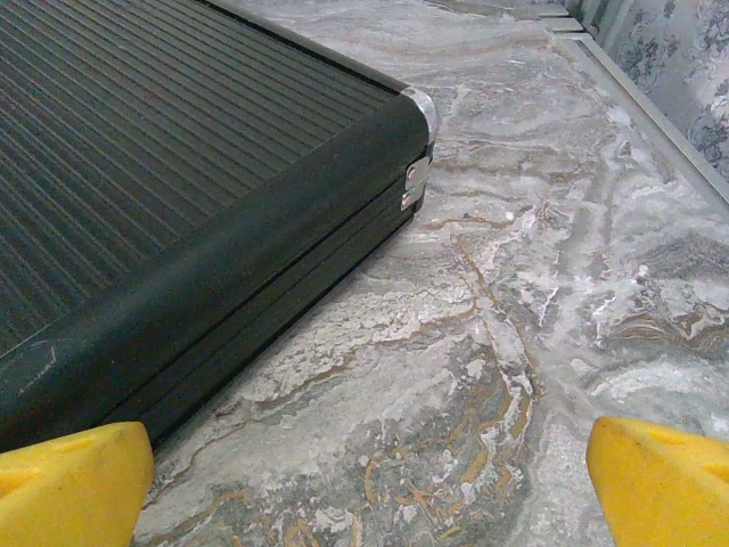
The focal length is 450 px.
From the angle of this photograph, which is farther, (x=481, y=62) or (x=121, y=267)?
(x=481, y=62)

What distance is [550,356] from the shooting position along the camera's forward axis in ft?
0.560

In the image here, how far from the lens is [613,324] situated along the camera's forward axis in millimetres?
181

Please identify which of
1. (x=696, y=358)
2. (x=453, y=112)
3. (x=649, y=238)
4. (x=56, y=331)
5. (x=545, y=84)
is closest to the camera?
(x=56, y=331)

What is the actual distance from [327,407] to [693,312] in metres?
0.158

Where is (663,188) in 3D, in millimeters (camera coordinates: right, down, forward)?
(159, -46, 236)

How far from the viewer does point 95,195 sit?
0.402 feet

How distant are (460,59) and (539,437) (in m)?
0.260

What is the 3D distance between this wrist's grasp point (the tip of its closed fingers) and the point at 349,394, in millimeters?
65

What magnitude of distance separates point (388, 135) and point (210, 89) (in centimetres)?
6.6

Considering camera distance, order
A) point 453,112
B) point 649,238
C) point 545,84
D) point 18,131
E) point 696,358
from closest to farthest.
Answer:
1. point 18,131
2. point 696,358
3. point 649,238
4. point 453,112
5. point 545,84

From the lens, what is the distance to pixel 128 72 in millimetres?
161

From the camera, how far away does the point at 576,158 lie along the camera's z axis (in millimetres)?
247

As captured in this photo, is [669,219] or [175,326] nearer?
[175,326]

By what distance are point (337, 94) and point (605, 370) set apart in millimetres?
143

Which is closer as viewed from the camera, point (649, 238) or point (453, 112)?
point (649, 238)

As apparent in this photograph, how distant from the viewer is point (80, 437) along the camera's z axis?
8.5cm

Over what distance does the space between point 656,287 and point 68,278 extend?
0.218 metres

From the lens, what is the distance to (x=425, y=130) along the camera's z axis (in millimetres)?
157

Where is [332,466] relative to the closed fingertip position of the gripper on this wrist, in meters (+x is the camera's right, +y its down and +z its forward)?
(-0.012, 0.027, 0.050)

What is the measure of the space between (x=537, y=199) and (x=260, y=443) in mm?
173

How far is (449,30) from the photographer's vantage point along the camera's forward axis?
13.31 inches

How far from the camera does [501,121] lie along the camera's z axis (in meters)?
0.267

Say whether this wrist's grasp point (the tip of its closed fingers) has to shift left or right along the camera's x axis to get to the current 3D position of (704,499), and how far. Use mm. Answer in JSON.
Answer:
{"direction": "right", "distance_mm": 48}

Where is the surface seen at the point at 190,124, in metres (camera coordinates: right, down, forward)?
(-0.057, -0.048, 0.143)

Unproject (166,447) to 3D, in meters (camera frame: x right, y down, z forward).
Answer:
(-0.065, 0.056, 0.144)

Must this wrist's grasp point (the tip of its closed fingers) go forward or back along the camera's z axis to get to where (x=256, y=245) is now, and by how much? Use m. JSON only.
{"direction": "forward", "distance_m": 0.027}
